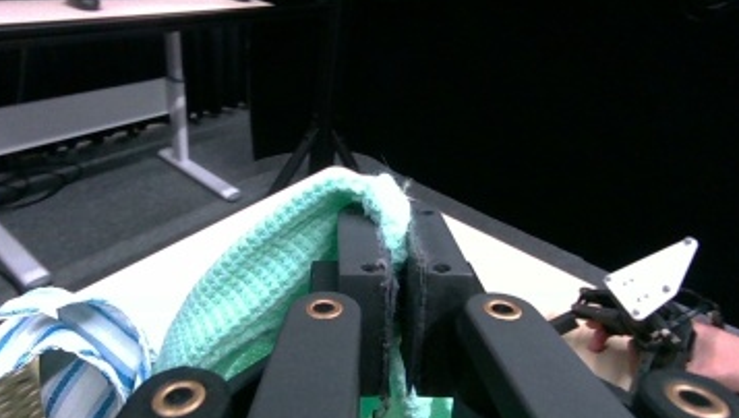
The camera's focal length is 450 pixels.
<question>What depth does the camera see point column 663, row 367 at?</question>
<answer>Approximately 436 millimeters.</answer>
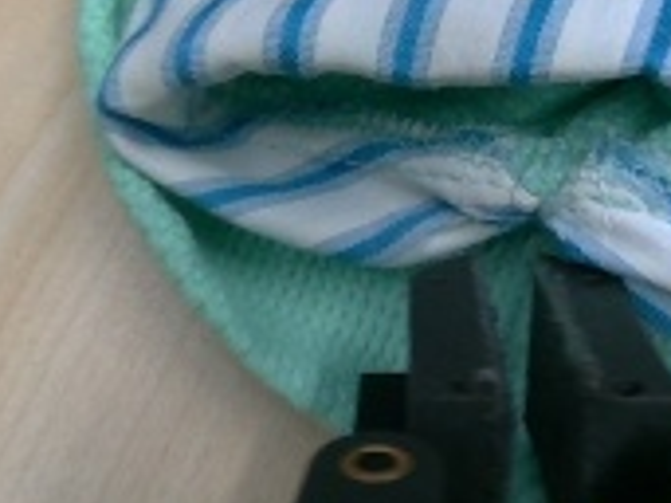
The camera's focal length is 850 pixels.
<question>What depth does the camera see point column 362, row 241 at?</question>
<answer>Approximately 99 millimeters.</answer>
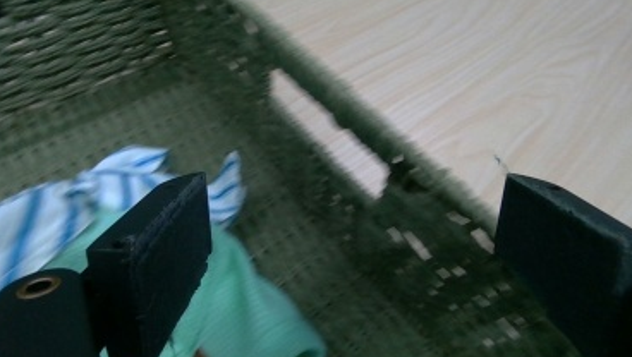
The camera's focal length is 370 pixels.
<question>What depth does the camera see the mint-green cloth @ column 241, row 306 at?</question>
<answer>Approximately 174 millimeters.</answer>
